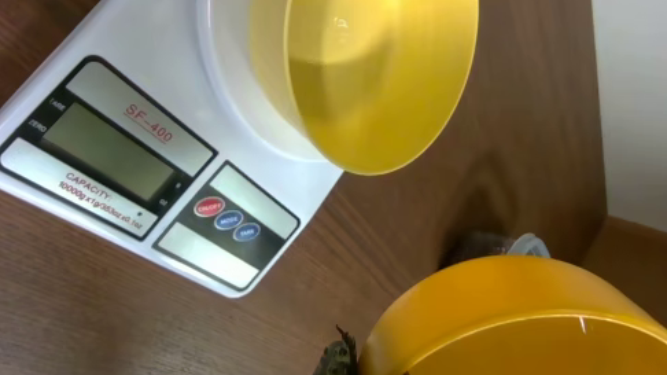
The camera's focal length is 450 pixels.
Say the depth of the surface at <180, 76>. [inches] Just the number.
7.9
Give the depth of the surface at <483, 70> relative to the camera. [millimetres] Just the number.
402
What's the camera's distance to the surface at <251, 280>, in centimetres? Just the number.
27.0
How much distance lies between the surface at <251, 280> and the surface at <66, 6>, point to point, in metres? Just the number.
0.162
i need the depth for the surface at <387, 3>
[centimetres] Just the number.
23.8
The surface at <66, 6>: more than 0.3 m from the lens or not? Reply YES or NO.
NO
